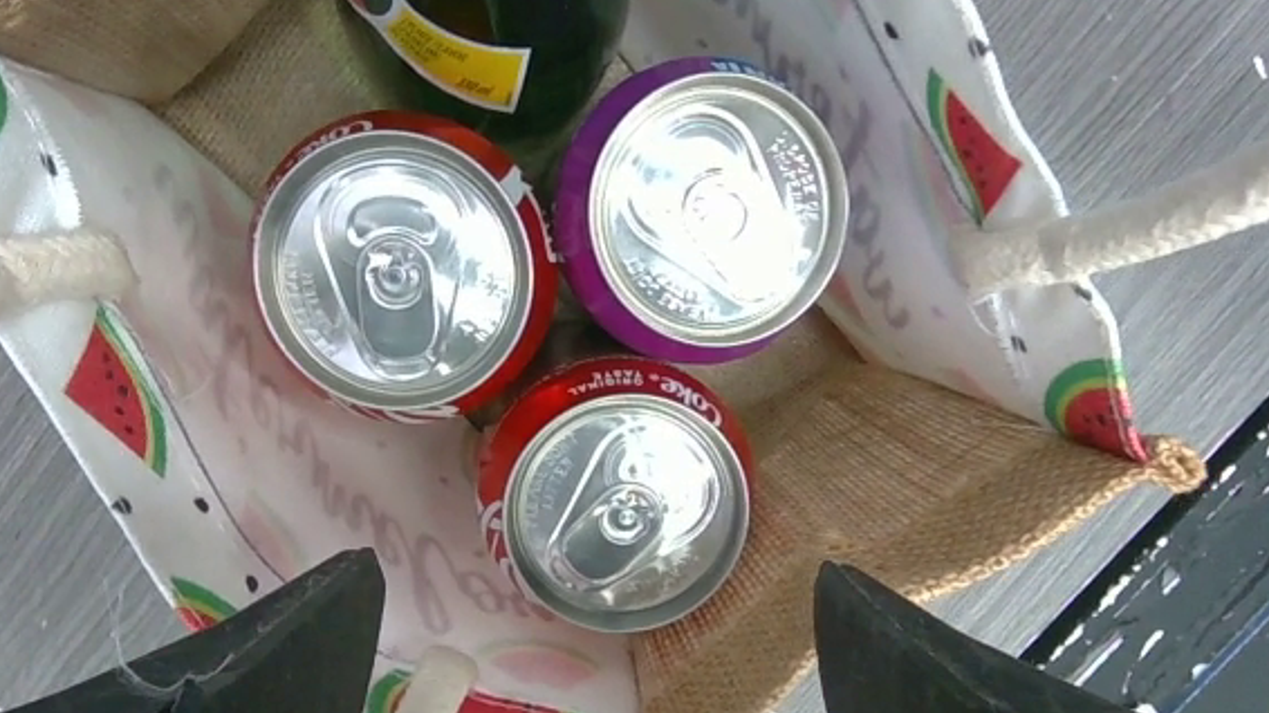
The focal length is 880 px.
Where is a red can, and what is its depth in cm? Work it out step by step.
Position in the image: (615, 492)
Endpoints: (614, 357), (614, 631)
Apparent size = 631 - 357 = 274 px
True size: about 6.0 cm
Depth = focal length * true size / apparent size = 880 * 6.0 / 274 = 19.3 cm
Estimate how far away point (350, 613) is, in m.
0.132
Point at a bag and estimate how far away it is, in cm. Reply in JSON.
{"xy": [131, 77], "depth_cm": 20.6}
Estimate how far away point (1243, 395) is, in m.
0.332
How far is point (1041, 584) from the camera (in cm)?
34.1
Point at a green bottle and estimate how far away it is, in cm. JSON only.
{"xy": [501, 21], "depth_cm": 16.1}
